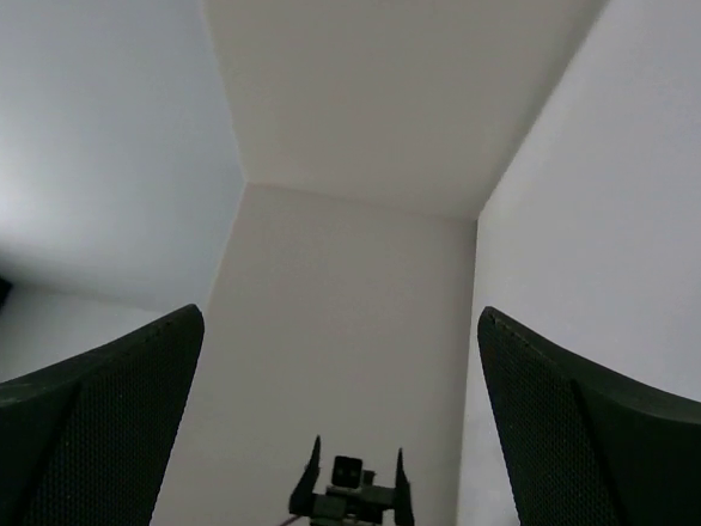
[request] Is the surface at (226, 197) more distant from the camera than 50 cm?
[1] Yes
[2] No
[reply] [1] Yes
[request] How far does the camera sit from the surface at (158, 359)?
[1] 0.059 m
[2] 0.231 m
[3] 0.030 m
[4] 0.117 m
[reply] [4] 0.117 m
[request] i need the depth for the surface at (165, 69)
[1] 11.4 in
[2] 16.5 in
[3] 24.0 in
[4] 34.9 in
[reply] [4] 34.9 in
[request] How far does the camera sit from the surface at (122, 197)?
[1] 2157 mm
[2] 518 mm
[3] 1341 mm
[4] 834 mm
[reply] [3] 1341 mm
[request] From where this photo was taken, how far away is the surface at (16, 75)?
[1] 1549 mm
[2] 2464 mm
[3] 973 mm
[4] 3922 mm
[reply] [3] 973 mm
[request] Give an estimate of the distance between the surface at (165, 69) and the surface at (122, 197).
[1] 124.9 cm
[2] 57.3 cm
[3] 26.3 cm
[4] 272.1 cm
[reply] [2] 57.3 cm
